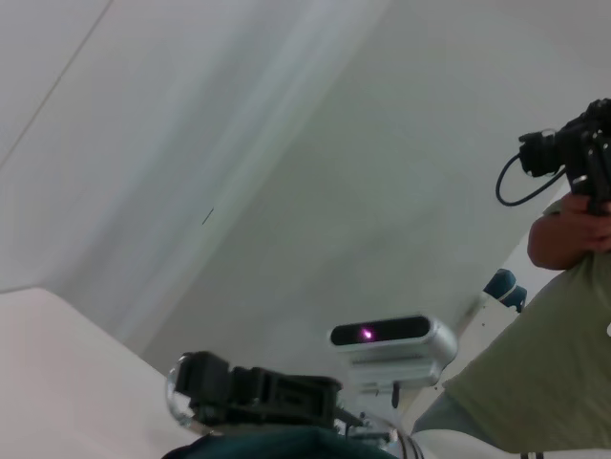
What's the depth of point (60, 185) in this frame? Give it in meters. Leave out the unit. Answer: 0.615
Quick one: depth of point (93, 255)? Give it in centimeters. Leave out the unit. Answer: 82.8
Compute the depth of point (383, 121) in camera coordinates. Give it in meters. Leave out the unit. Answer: 1.566
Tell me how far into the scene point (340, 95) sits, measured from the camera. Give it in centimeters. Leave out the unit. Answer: 155.4
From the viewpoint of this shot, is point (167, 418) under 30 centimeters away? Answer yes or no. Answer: No
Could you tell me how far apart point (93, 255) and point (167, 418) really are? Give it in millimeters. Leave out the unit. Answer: 280
